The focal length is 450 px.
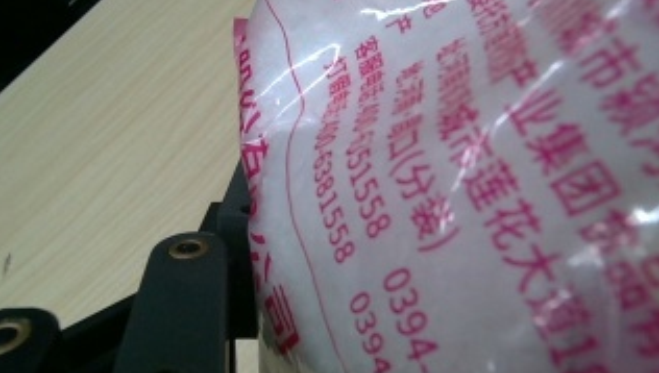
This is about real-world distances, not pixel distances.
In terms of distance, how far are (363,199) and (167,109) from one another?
0.26 meters

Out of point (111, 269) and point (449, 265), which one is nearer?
point (449, 265)

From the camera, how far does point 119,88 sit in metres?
0.33

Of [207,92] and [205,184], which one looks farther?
[207,92]

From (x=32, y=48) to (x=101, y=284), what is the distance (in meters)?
1.64

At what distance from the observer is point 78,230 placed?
0.899 feet

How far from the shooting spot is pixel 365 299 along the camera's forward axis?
6.4cm

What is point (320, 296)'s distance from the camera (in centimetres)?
7.1

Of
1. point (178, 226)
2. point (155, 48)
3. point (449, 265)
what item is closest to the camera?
point (449, 265)

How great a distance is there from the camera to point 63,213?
28.8cm

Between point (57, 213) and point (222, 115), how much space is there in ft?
0.43

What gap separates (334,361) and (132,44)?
0.35m

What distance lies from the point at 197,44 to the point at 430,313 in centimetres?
30.1

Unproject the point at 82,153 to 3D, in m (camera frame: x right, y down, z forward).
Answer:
(-0.173, -0.023, 0.312)

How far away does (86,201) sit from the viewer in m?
0.28

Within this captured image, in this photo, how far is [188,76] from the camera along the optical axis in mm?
300

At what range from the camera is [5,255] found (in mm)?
295

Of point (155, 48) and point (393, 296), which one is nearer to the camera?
point (393, 296)

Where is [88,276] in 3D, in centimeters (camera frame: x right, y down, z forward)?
(-13.5, 5.0, 25.1)

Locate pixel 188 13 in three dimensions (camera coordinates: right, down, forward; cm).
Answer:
(-10.8, -13.2, 34.1)

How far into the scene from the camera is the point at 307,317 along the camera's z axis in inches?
2.86

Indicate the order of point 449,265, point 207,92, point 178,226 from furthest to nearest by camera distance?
1. point 207,92
2. point 178,226
3. point 449,265

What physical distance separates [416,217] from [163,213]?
215 millimetres
